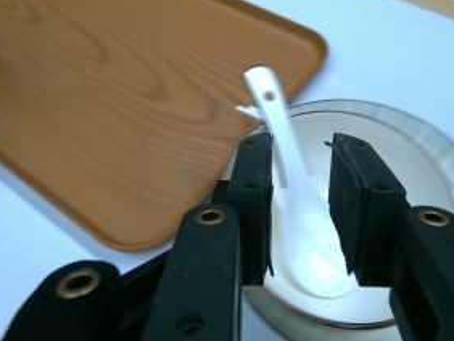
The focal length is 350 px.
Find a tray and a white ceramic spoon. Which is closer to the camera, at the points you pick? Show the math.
Tray: pixel (92, 60), depth ≈ 32.2 cm
White ceramic spoon: pixel (313, 256), depth ≈ 19.7 cm
Compare the depths: 19.7 < 32.2
Closer to the camera: white ceramic spoon
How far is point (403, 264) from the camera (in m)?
0.071
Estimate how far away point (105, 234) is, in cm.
22.6
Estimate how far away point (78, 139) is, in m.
0.270
